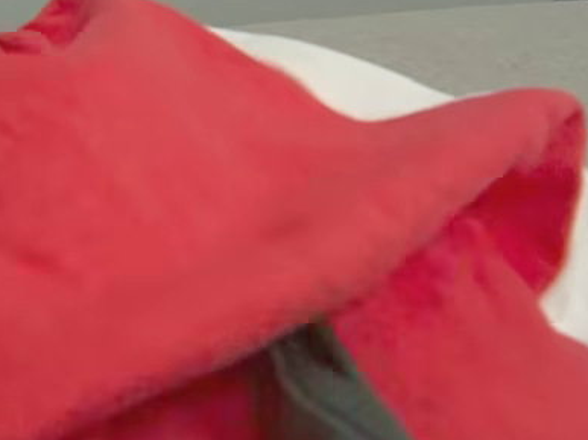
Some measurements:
| far object point (488, 26) vs point (389, 50) | point (488, 26) |
| distance from point (452, 46) to point (546, 73) (millimeters) | 47 |
| distance camera to point (546, 73) (millimeters) | 412 |
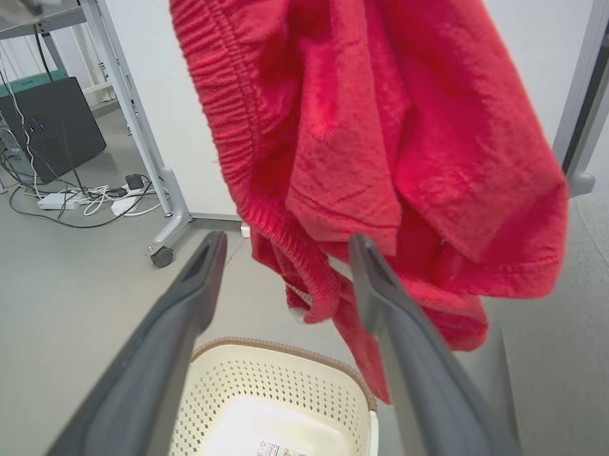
| far object point (572, 72) vs point (565, 297) | point (572, 72) |
| distance from point (572, 72) to the dark computer case located at (46, 126) (millimeters) | 2102 |
| distance camera to the dark computer case located at (46, 126) (millimeters) | 1534 |
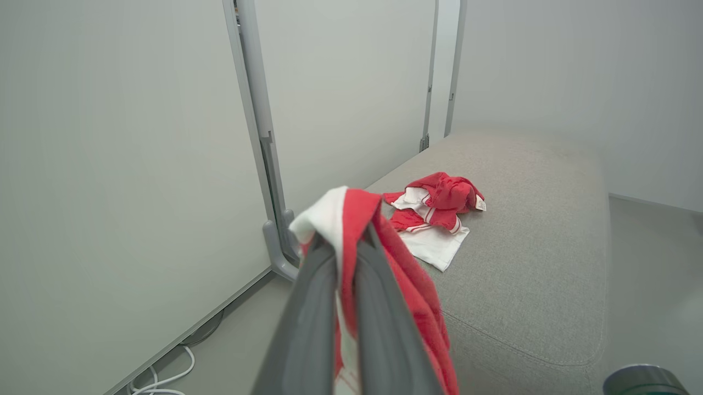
| far object point (651, 153) vs point (336, 114) | point (651, 153) |
| distance from point (619, 232) to point (618, 210) (millimeters) | 195 |
| distance camera to point (491, 267) (millimeters) | 438 |
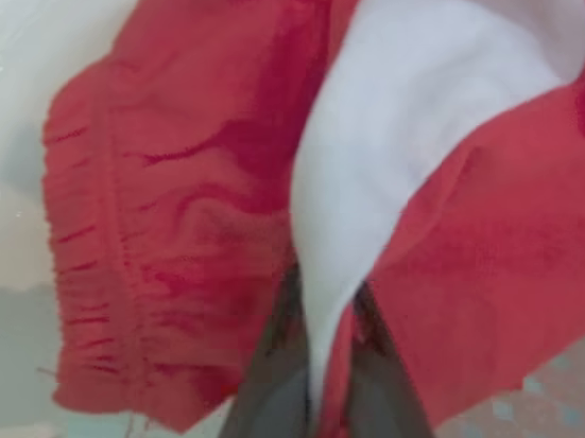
| distance from point (554, 404) to point (32, 405) (millimeters) | 162 |
| distance camera to point (554, 404) (millimeters) | 152 |
